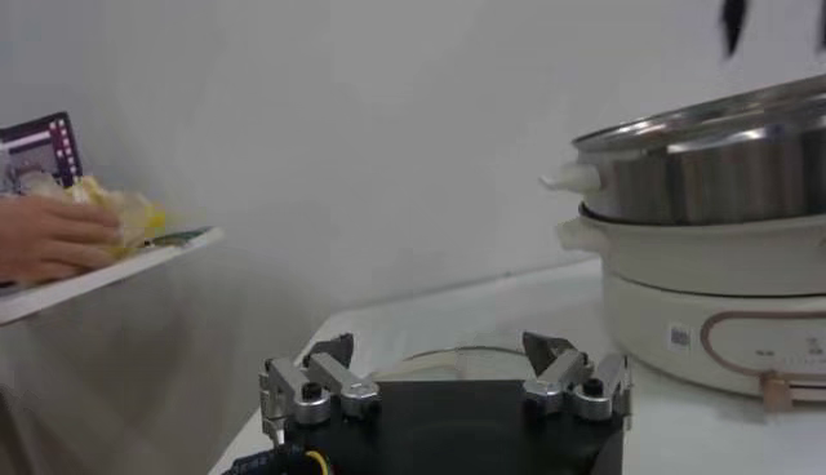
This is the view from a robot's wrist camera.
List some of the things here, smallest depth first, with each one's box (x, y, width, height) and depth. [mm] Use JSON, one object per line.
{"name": "stainless steel steamer pot", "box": [545, 75, 281, 151], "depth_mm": 273}
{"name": "white electric cooker", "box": [543, 76, 283, 333], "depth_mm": 302}

